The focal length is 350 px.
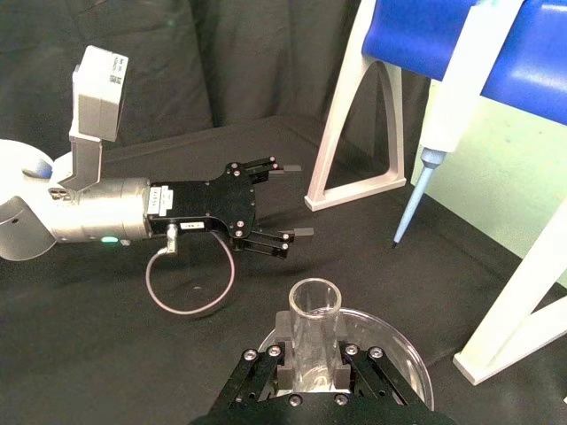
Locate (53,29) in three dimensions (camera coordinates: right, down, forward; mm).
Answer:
(-359, -289, 542)

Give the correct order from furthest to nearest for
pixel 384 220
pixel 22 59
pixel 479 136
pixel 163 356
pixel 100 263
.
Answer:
pixel 479 136 → pixel 22 59 → pixel 384 220 → pixel 100 263 → pixel 163 356

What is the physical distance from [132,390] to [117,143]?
1.678 ft

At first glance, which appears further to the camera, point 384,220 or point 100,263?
point 384,220

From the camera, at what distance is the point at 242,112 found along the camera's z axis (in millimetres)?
756

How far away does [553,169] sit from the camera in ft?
2.039

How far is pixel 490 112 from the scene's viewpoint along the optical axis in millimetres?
696

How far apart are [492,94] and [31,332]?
18.53 inches

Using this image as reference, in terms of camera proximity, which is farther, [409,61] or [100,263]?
[100,263]

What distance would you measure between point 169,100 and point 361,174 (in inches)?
15.28

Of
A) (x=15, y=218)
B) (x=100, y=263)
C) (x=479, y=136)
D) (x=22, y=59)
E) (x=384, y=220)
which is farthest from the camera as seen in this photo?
(x=479, y=136)

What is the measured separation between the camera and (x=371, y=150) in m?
0.870

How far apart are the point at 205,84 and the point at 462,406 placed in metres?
0.653

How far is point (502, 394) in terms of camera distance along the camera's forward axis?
0.289 m

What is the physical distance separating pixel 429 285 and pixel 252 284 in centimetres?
19.6

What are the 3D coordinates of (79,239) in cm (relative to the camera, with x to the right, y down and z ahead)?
(-17.8, 2.3, 30.2)

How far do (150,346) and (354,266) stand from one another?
0.236 metres

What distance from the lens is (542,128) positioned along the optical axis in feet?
2.024

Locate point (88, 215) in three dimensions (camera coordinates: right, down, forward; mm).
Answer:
(-164, 2, 292)

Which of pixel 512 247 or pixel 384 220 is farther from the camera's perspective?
pixel 512 247

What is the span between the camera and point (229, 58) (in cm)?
67.9

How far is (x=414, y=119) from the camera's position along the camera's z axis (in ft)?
2.599

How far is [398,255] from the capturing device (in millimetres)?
425
